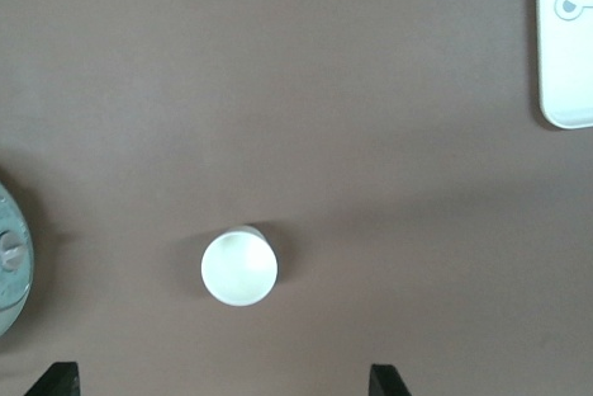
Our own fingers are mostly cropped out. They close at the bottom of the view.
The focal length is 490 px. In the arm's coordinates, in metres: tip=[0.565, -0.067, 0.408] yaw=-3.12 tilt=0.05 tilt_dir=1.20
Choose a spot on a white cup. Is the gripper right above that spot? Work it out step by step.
White cup: at (238, 268)
Spot straight below the gripper: (253, 211)
Gap right in the picture ≈ -0.014 m
Gap up in the picture ≈ -0.050 m
Picture right, in the arm's axes = (cos(yaw), sin(yaw)) = (cos(-3.12), sin(-3.12)) = (-1.000, -0.022)
Picture up, in the arm's axes = (-sin(yaw), cos(yaw)) = (0.022, -1.000)
Move = gap right * picture right + gap up * picture up = -0.014 * (-1.000, -0.022) + (-0.050) * (0.022, -1.000) = (0.013, 0.050) m
Target = tip + move = (0.565, -0.067) + (0.013, 0.050) = (0.578, -0.017) m
Distance to move = sqrt(0.013^2 + 0.050^2) = 0.052 m
Lined up (within 0.02 m)? 0.052 >= 0.02, so no
